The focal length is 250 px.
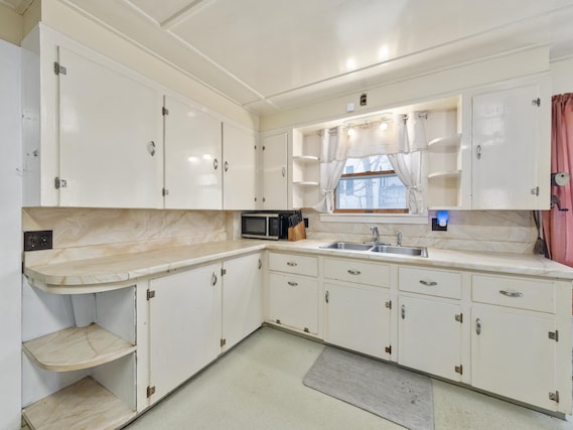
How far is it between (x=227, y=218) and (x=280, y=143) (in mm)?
1140

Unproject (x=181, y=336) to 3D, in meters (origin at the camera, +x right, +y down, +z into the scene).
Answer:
(-0.75, 0.87, 1.81)

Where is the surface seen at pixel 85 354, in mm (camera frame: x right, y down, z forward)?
(-1163, 810, 1465)

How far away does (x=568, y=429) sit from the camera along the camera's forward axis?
4.82 feet

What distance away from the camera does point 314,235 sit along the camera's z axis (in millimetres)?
3133

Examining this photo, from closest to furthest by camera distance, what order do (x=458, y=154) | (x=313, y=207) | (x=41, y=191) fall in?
(x=41, y=191)
(x=458, y=154)
(x=313, y=207)

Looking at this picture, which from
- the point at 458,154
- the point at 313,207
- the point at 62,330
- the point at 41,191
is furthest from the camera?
the point at 313,207

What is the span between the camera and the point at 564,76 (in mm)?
1958

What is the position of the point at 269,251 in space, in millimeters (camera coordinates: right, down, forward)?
(-179, 389, 2683)

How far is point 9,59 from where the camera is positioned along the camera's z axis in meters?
1.51

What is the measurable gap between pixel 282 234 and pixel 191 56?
1.89 metres

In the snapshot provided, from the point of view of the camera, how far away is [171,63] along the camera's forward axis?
2.09 meters

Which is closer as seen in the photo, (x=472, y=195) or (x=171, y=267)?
(x=171, y=267)

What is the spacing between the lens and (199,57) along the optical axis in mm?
2031

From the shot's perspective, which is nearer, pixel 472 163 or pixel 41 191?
pixel 41 191

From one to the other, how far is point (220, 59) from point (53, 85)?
113 cm

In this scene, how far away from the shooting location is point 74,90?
4.97 feet

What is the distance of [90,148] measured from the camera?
1.59 m

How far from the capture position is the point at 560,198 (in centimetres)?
191

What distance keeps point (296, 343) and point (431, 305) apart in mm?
1297

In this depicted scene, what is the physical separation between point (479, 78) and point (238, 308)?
286 cm

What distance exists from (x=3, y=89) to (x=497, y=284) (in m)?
3.34

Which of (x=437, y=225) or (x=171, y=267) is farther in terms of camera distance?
(x=437, y=225)
